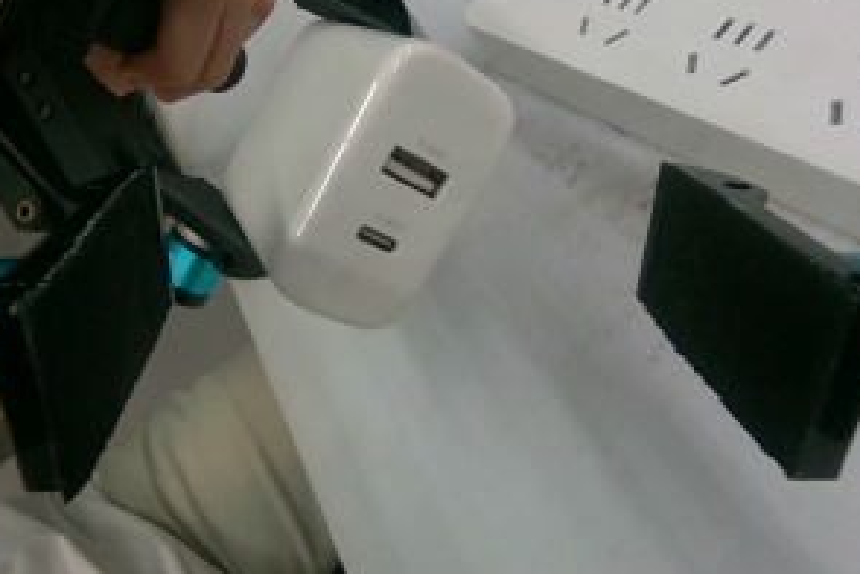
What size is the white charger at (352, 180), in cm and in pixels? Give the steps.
Actual size ≈ 4.7 cm
Edges: (288, 299), (427, 42)
Size in pixels = √((427 - 288)² + (299 - 42)²) = 292 px
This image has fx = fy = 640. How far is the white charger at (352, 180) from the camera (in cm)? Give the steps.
Depth = focal length × actual size / size in pixels = 640 × 4.7 / 292 = 10.3 cm
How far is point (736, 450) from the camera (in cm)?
16.8
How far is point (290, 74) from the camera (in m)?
0.128
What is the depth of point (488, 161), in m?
0.103
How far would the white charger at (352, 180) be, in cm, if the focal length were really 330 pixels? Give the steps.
Depth = focal length × actual size / size in pixels = 330 × 4.7 / 292 = 5.3 cm
